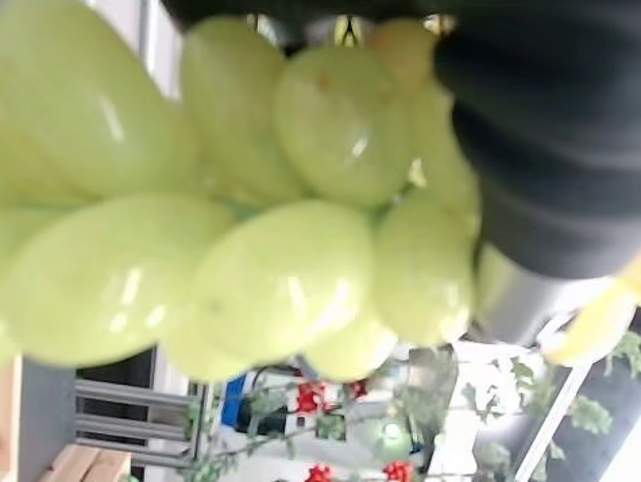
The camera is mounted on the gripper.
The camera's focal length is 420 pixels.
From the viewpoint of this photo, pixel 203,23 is 9.1 cm away.
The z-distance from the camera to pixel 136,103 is 8.0 cm.
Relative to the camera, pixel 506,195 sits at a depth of 6.7 cm.
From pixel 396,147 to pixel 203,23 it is 4.6 cm.
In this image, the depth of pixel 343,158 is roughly 7.9 cm.
